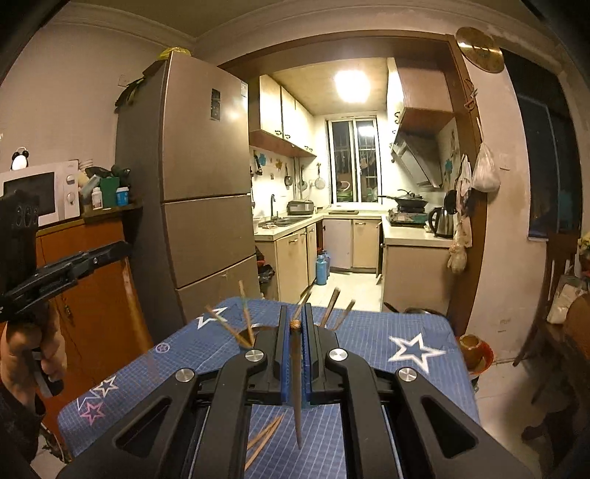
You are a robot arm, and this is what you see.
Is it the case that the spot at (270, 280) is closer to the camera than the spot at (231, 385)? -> no
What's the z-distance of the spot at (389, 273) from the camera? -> 1.43 m
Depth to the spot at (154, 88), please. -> 0.67 m
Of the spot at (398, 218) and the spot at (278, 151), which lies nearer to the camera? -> the spot at (398, 218)
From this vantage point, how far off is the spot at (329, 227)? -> 2.98 m
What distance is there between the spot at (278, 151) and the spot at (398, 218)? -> 1.70 m
